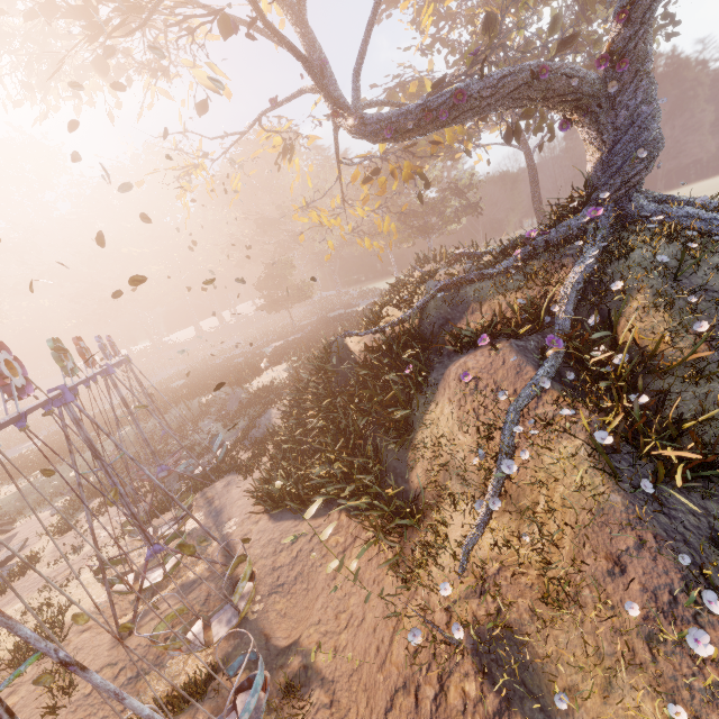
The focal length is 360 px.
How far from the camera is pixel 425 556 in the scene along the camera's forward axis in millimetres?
6871

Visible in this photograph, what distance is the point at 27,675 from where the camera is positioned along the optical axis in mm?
8812

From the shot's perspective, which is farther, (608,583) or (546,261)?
(546,261)

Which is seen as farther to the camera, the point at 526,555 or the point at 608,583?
the point at 526,555

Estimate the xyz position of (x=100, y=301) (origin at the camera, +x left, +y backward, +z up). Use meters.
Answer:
(37.93, -52.66, 8.47)

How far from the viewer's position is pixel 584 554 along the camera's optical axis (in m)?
5.49

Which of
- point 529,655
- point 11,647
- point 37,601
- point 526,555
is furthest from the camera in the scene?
point 37,601

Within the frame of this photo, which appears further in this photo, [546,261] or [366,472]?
[546,261]

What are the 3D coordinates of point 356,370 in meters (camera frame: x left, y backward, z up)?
(0.09, -11.52, -0.34)

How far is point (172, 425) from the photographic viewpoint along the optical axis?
25844mm

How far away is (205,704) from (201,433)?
17789mm

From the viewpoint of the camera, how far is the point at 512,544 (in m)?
6.41

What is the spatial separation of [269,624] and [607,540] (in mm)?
7481

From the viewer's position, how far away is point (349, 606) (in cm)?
790

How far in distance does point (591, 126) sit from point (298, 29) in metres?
11.5

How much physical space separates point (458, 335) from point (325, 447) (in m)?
5.79

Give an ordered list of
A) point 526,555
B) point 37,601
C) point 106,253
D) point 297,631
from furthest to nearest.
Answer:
1. point 106,253
2. point 37,601
3. point 297,631
4. point 526,555

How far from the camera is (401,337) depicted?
453 inches

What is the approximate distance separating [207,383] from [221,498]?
19394 millimetres

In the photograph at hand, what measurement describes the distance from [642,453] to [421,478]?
4.84m

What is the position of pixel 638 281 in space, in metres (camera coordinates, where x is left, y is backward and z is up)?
(-6.32, -8.13, 1.77)

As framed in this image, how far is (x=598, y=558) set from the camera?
535cm

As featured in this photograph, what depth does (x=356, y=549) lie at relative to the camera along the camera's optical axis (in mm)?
9094
